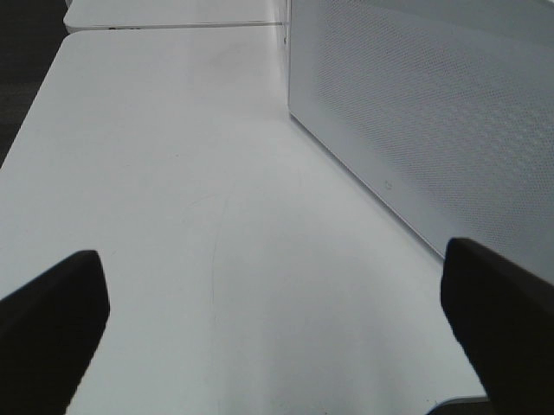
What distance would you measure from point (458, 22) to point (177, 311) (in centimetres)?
30.7

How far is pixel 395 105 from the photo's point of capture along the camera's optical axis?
36.1 centimetres

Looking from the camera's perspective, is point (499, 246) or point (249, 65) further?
point (249, 65)

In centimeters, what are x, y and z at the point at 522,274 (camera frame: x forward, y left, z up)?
(9.7, -5.5, -1.9)

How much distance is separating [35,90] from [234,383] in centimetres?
162.5

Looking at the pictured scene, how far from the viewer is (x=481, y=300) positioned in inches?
4.07

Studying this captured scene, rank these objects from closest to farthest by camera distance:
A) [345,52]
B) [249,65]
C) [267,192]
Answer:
[345,52] < [267,192] < [249,65]

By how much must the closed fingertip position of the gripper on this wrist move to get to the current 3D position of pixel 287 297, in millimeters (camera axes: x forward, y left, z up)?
(253, -11, -64)

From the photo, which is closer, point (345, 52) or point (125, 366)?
point (125, 366)

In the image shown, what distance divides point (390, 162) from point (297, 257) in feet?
0.409

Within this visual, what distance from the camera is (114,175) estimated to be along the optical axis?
475mm

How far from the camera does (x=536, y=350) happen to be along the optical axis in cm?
8.4

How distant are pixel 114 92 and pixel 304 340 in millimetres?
412

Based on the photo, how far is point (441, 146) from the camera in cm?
33.5

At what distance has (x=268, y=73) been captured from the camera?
0.595 metres

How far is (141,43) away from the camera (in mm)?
653

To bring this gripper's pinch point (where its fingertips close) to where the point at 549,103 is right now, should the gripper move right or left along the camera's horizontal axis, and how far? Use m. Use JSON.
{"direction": "right", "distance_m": 0.158}

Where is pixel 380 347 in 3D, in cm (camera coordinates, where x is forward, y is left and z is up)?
(34.5, -8.4, -12.7)

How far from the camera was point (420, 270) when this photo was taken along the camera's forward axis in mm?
390

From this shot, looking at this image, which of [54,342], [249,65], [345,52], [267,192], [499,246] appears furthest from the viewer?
[249,65]

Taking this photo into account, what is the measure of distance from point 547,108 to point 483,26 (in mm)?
63

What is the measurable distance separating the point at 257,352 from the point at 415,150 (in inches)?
8.32

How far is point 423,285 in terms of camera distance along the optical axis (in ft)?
1.246

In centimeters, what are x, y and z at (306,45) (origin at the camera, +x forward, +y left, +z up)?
(44.0, -3.2, 14.7)

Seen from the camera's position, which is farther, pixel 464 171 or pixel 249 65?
pixel 249 65

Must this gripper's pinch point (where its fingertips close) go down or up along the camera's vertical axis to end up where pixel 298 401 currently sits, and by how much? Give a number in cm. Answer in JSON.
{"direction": "down", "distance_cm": 12.6}

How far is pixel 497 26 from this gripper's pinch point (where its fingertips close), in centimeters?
22.9
